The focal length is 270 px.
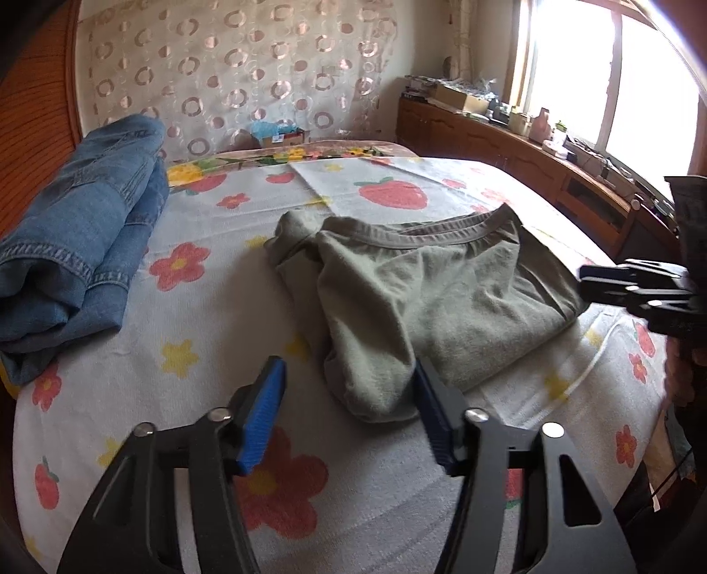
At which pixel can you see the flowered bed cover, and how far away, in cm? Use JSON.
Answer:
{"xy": [199, 318], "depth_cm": 15.0}

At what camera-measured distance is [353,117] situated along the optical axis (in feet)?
5.852

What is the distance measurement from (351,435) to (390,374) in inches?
1.41

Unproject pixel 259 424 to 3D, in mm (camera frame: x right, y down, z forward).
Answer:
(-28, 41, 78)

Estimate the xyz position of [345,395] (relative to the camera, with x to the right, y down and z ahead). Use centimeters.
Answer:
(-0.1, 3.9, 10.3)

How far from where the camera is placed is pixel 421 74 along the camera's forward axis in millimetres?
1633

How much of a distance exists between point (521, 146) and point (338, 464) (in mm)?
1612

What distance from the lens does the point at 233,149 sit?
1638 millimetres

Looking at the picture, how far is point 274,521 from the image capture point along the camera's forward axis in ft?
0.266

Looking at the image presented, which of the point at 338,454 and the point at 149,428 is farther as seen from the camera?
the point at 338,454

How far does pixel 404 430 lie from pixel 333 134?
2172 mm

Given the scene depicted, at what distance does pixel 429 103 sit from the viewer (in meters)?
1.578

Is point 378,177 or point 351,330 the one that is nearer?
point 351,330

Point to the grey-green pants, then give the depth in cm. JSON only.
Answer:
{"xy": [442, 300], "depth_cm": 14.0}

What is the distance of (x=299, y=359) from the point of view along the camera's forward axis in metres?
0.138

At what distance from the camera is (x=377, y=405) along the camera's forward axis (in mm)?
97

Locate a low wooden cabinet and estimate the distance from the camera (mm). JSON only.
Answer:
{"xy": [486, 141], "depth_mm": 1276}

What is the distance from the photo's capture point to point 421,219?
0.246 metres

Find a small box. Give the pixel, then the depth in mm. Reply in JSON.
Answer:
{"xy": [279, 139], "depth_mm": 1542}

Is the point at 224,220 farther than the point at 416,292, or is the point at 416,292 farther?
the point at 224,220

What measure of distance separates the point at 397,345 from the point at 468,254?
102 mm
